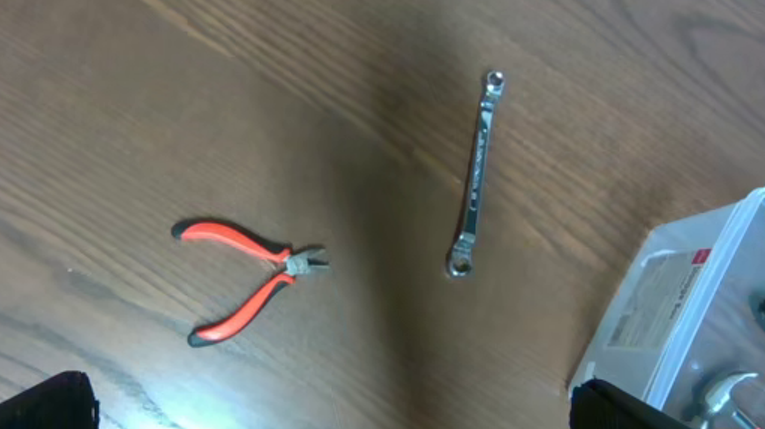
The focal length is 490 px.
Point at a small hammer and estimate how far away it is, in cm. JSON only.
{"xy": [716, 401], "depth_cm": 36.6}
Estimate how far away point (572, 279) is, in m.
0.380
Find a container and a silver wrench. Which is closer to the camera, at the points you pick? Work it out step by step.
Container: at (726, 258), depth ≈ 28.6 cm
Silver wrench: at (459, 254), depth ≈ 36.5 cm
Depths: 28.6 < 36.5
Closer: container
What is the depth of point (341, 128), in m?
0.373
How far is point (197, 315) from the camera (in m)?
0.337
